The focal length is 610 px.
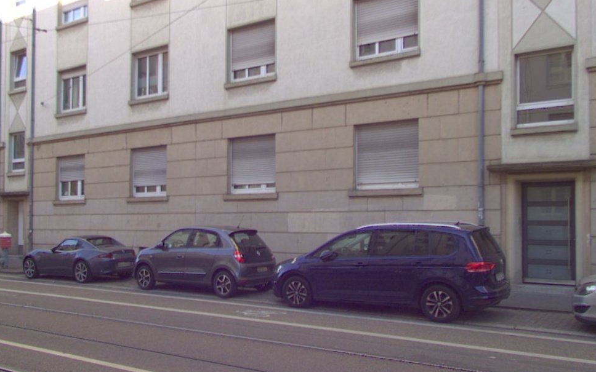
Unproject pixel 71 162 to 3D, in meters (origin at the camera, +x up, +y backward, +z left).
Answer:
(0.87, -22.24, 8.50)

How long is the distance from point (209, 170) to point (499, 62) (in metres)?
8.47

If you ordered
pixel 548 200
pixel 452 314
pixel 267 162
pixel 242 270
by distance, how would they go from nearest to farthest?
pixel 452 314 < pixel 242 270 < pixel 548 200 < pixel 267 162

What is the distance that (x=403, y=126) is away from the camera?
51.0ft

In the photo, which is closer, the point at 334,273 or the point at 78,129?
the point at 334,273

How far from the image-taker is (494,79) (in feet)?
46.6

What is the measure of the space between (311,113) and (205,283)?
565cm

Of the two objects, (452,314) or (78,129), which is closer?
(452,314)

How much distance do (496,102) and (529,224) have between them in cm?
272

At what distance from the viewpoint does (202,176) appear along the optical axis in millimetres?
18535

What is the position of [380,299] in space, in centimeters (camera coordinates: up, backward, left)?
(-197, -1113, -144)

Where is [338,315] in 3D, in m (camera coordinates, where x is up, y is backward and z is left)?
(-2.30, -11.32, -0.71)

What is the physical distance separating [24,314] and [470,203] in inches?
383

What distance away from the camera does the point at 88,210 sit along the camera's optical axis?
21.3m

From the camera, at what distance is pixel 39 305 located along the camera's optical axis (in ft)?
35.5

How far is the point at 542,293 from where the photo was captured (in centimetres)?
1352

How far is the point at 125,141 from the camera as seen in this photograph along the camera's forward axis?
20456 mm

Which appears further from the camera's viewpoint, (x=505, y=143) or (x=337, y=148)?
(x=337, y=148)

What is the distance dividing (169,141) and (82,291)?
627cm

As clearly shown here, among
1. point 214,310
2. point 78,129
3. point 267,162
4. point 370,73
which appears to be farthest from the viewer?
point 78,129

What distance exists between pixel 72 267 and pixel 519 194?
1115cm

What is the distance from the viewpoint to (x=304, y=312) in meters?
11.5

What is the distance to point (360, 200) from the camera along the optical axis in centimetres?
1581
